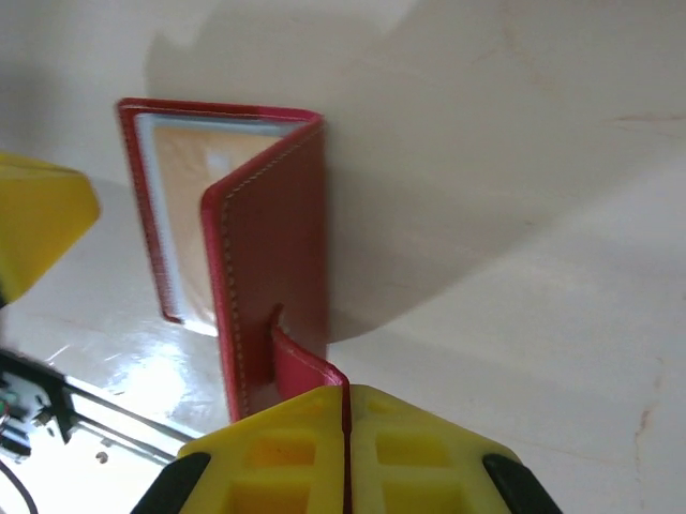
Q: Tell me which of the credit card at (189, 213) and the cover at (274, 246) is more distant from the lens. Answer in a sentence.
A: In terms of distance to the camera, between the credit card at (189, 213) and the cover at (274, 246) the larger belongs to the credit card.
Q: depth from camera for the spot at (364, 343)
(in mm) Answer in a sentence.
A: The camera is separated from the spot at (364, 343) by 178 millimeters.
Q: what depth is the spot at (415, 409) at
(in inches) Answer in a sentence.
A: Relative to the camera, the spot at (415, 409) sits at a depth of 3.1 inches.
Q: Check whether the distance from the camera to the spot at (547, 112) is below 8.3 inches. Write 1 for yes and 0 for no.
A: 1
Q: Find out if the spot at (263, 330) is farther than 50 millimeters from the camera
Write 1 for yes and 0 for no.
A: 1
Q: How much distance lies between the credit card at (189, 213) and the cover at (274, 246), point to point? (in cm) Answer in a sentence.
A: Measured in 3D, the distance from the credit card at (189, 213) to the cover at (274, 246) is 7.3 centimeters.
